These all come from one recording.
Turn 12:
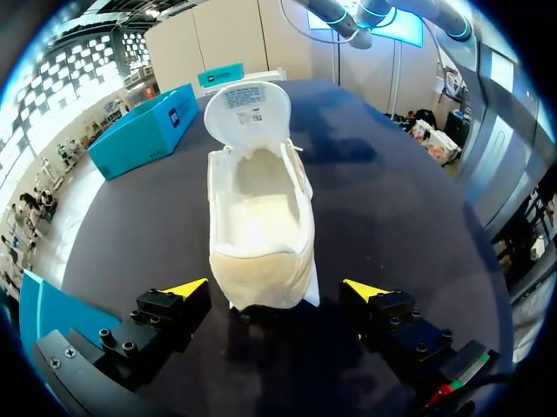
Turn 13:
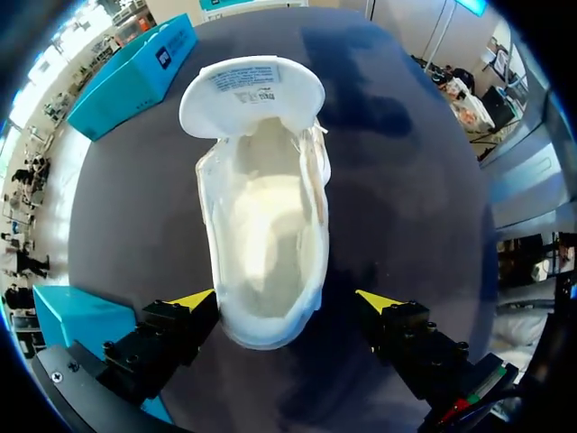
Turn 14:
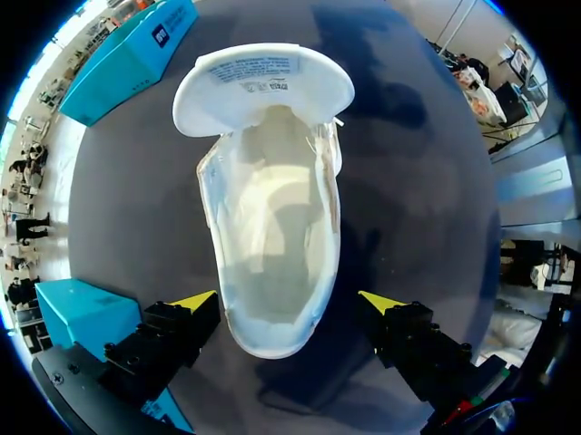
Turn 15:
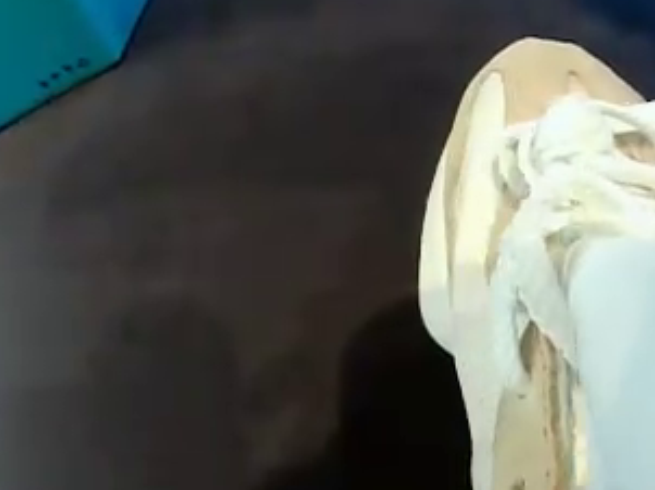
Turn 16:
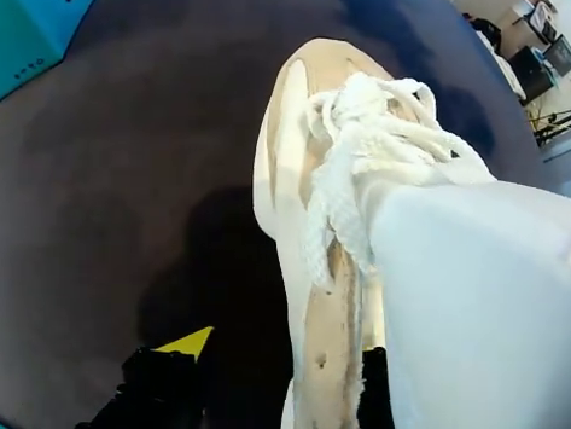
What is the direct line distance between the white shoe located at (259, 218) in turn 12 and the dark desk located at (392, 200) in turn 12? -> 8.0 inches.
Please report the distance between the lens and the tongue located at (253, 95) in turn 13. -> 3.5 inches.
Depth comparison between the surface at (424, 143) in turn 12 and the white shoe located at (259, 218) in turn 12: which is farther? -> The surface at (424, 143) in turn 12.
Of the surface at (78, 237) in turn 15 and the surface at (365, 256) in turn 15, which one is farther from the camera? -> The surface at (78, 237) in turn 15.
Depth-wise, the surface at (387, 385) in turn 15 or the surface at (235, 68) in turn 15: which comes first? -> The surface at (387, 385) in turn 15.
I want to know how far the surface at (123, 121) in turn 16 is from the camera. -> 6.1 inches.
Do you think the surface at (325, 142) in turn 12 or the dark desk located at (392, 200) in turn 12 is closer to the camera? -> The dark desk located at (392, 200) in turn 12.
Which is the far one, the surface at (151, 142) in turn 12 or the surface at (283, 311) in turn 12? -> The surface at (151, 142) in turn 12.
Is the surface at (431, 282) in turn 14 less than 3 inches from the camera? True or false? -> False.
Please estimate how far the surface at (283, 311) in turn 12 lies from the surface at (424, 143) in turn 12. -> 92.0 inches.
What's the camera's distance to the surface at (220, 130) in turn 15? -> 9.3 inches.
